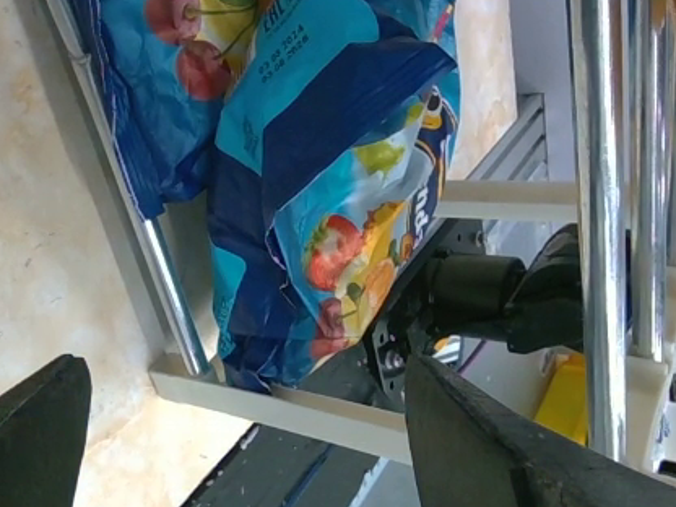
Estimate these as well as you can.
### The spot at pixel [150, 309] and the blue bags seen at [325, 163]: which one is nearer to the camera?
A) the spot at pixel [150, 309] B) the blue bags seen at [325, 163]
B

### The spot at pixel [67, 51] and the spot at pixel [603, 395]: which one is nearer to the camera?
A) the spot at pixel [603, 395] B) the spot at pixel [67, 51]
A

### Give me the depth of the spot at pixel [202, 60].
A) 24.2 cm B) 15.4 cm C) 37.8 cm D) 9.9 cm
A

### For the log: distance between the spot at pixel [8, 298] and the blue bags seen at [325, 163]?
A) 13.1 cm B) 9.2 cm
A

